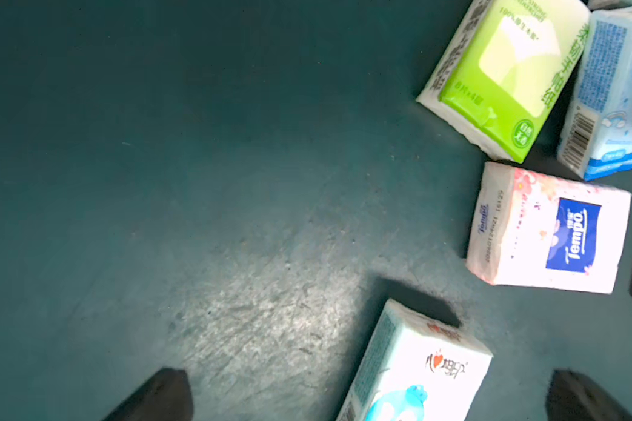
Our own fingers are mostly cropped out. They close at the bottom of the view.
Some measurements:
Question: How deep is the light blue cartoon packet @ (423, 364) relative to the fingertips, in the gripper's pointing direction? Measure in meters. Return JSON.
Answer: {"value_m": 0.06}

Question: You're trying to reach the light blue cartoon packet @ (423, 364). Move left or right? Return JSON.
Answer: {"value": "right"}

